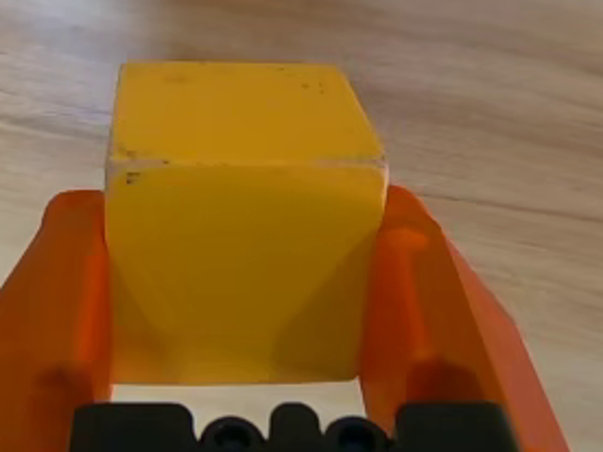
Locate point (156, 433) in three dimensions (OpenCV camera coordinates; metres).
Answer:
(-0.014, 0.019, 0.080)

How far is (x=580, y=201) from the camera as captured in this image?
218mm

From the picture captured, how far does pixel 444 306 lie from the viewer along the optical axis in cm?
11.3

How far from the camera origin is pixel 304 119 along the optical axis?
0.132m

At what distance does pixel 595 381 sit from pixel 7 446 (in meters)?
0.193

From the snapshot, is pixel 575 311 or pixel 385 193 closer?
pixel 385 193

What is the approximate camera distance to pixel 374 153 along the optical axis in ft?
0.408

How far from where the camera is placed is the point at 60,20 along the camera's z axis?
18.3 cm

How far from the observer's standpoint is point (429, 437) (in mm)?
83

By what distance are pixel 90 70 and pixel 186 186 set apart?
0.083 meters

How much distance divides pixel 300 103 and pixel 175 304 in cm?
3.7

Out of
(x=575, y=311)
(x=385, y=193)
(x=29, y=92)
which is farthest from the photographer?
(x=575, y=311)

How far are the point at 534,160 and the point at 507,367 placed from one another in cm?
11.5

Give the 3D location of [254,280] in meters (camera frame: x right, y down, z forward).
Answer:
(-0.007, 0.008, 0.129)

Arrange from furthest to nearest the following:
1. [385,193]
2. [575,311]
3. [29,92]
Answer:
[575,311] → [29,92] → [385,193]

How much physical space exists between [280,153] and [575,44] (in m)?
0.103

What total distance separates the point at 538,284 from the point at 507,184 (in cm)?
3.1

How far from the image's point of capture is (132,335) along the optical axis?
131 mm

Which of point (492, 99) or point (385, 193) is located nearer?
point (385, 193)

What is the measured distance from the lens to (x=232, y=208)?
0.122m

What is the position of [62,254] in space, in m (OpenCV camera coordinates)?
(-0.034, 0.004, 0.118)

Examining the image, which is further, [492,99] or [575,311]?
[575,311]

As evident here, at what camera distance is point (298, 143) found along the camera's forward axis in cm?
12.5
